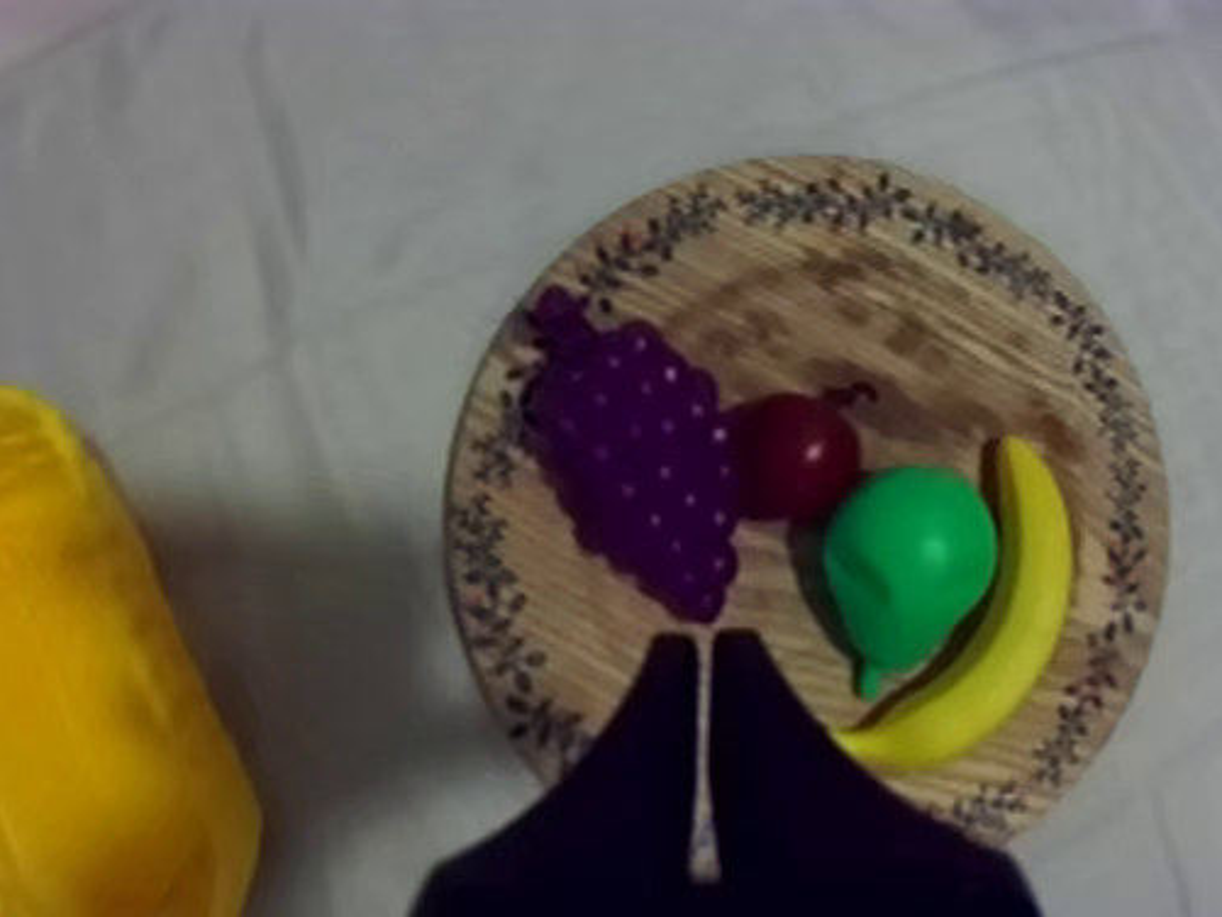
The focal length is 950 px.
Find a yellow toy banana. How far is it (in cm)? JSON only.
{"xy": [1008, 623], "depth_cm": 37.0}
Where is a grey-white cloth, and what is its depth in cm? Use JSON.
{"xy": [228, 196], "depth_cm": 38.5}
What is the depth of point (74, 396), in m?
0.364
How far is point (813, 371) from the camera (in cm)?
40.9
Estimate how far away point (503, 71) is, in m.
0.409
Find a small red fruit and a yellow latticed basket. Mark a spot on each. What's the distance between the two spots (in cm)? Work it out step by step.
Small red fruit: pixel (793, 457), depth ≈ 35.8 cm
Yellow latticed basket: pixel (6, 659), depth ≈ 34.2 cm
Gap across the image ≈ 36.1 cm
Depth gap = 35.8 − 34.2 = 1.6 cm
Straight-line distance = √(gap across the image² + depth gap²) = √(36.1² + 1.6²) = 36.1 cm
